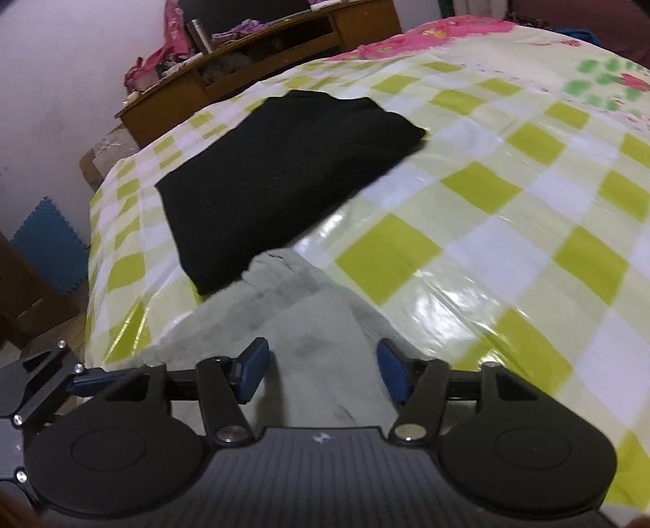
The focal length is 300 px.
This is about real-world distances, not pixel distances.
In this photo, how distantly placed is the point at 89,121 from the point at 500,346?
181.4 cm

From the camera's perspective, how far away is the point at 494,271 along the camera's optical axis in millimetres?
168

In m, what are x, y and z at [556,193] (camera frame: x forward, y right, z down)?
(0.191, 0.200, -0.066)

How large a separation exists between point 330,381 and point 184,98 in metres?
1.250

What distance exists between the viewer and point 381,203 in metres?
0.231

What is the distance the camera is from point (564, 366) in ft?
0.389

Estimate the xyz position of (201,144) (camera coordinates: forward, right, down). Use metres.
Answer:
(0.538, -0.234, -0.254)

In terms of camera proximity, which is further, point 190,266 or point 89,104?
point 89,104

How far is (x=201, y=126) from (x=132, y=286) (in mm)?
481

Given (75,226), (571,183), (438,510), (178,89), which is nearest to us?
(438,510)

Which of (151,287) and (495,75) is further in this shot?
(495,75)

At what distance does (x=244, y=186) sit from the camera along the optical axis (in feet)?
0.839

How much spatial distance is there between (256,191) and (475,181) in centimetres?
18.5

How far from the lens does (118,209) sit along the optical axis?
47.4 cm

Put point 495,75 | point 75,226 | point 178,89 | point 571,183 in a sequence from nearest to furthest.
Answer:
point 571,183
point 495,75
point 178,89
point 75,226

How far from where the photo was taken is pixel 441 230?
19.8 cm

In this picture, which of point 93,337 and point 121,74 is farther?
point 121,74

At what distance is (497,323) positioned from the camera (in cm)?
14.8

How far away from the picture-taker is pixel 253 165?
0.271m

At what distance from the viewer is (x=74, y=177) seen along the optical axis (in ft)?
4.012

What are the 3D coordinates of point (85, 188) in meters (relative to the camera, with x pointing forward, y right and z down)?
(1.288, -1.312, -0.471)

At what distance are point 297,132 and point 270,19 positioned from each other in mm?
1370

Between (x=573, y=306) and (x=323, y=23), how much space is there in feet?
4.745
